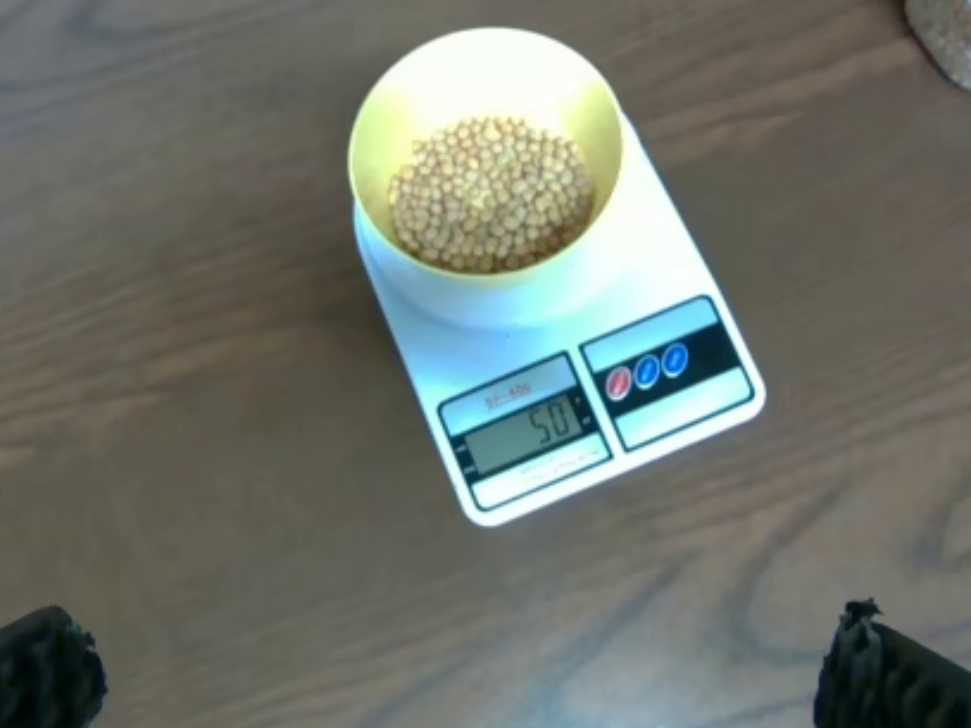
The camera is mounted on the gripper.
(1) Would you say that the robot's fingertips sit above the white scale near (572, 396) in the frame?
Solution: nope
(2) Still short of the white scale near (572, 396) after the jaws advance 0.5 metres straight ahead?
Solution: nope
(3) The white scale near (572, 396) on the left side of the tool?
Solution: nope
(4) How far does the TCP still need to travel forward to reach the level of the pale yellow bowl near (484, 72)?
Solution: 0.31 metres
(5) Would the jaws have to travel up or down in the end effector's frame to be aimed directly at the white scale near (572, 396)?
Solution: down
